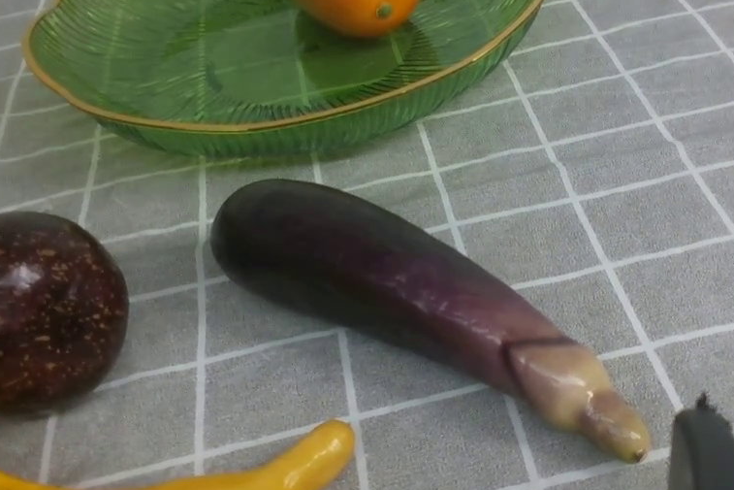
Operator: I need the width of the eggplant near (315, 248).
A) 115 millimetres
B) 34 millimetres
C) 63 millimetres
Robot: B
